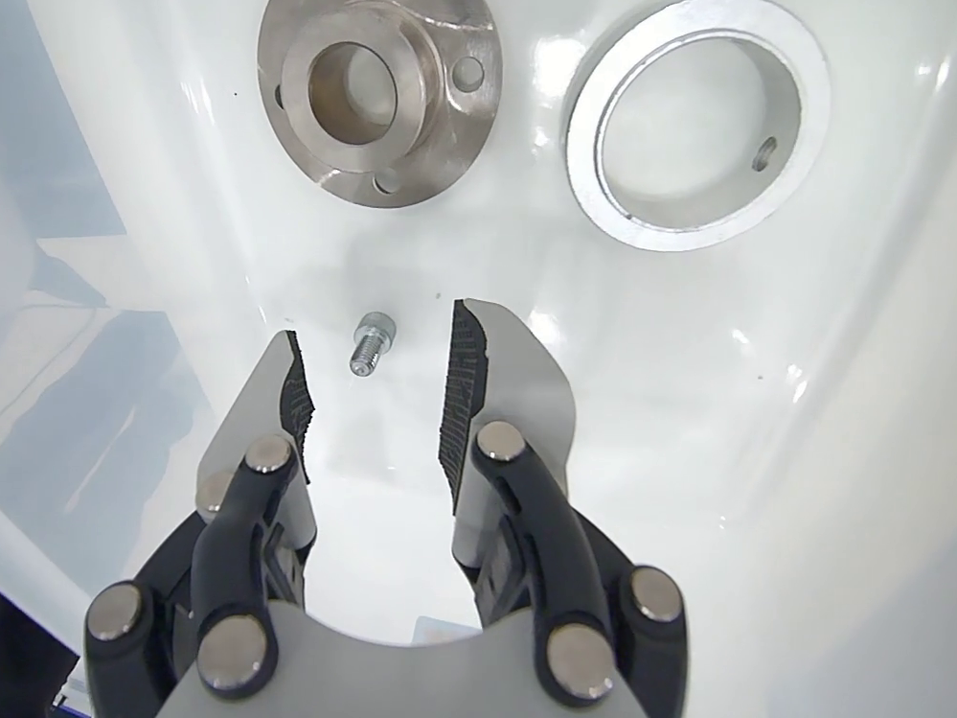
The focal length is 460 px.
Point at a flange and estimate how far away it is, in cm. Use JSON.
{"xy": [436, 35], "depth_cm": 8.8}
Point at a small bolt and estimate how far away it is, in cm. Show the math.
Pixel: (365, 339)
Endpoints: (355, 374), (385, 314)
Size in pixels = sqrt((385 - 355)^2 + (374 - 314)^2) = 67 px
True size: about 2.2 cm
Distance = focal length * true size / size in pixels = 460 * 2.2 / 67 = 15.1 cm
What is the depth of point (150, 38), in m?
0.113
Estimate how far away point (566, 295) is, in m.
0.128
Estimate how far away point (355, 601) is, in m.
0.285
